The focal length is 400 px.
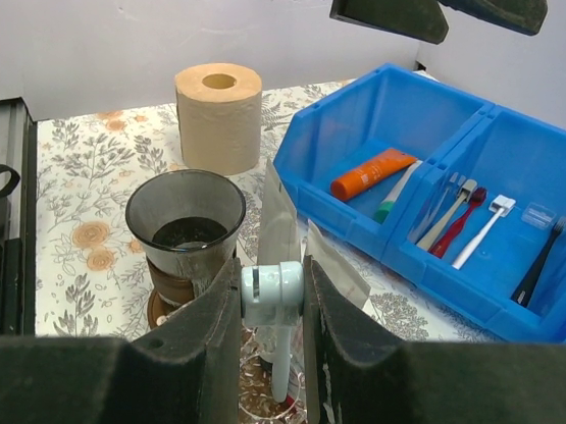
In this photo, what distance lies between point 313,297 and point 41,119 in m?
0.690

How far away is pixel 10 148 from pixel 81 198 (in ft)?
0.529

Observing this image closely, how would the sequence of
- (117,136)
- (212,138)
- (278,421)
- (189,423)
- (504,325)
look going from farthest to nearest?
(117,136) → (212,138) → (504,325) → (278,421) → (189,423)

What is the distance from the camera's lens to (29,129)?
56.7 cm

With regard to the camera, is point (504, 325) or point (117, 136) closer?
point (504, 325)

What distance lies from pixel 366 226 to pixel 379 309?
0.268 feet

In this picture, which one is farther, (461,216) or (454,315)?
(461,216)

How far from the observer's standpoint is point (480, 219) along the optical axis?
0.491 metres

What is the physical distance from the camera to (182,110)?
0.474 metres

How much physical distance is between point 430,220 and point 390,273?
0.086 metres

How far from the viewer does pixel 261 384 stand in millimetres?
293

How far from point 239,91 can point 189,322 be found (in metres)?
0.418

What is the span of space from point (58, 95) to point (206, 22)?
0.262 meters

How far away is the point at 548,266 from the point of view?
43.5cm

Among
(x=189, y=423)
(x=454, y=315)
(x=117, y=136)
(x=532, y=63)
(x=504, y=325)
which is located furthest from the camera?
(x=532, y=63)

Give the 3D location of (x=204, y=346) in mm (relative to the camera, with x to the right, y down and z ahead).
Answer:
(-14, 25, 73)

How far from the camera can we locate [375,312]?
38.9 centimetres

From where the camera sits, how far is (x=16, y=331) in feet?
1.137

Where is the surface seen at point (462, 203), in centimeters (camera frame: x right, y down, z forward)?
(22.7, -1.1, 50.8)

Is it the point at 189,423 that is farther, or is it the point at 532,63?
the point at 532,63

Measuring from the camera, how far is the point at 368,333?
82 millimetres

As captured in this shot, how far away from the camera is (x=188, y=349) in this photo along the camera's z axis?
0.070 meters

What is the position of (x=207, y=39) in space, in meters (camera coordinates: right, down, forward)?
(-0.125, -0.286, 0.664)
